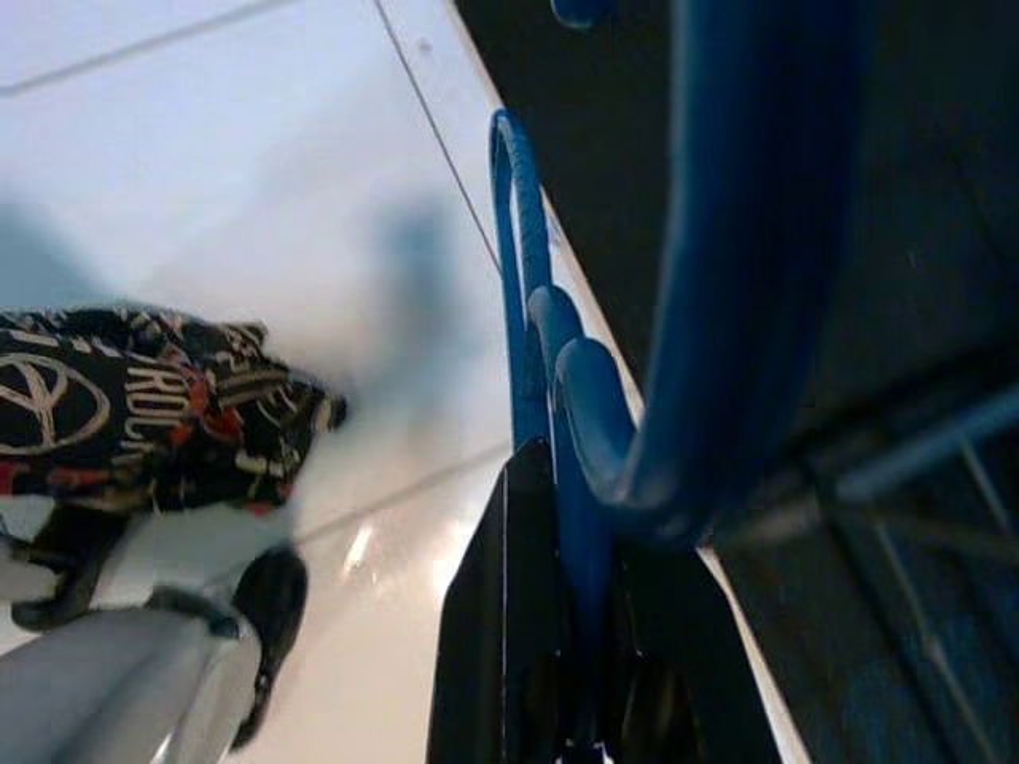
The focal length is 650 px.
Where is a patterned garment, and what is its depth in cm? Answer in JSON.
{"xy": [156, 409], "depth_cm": 47.5}
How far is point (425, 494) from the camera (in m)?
0.699
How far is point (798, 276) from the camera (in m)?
0.064
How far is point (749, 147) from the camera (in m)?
0.063
